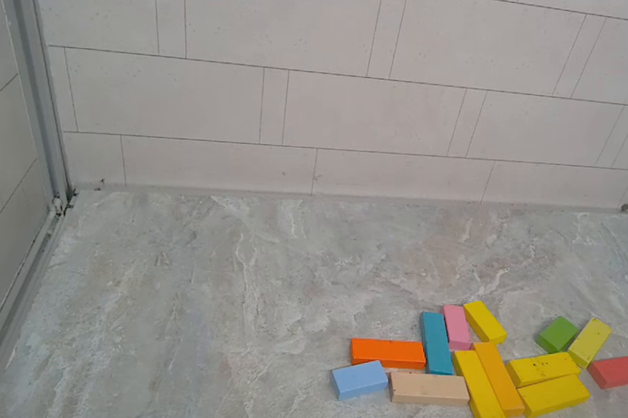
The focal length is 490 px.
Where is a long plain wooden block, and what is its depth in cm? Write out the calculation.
Position in the image: (415, 386)
Edge pixels: (391, 386), (468, 390)
Apparent size = √((468 - 391)² + (390 - 386)²) = 77 px
True size ≈ 8.7 cm
Distance from the camera = focal length × true size / apparent size = 490 × 8.7 / 77 = 55.4 cm
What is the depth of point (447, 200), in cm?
85.5
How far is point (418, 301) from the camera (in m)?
0.650
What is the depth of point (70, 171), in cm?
73.1
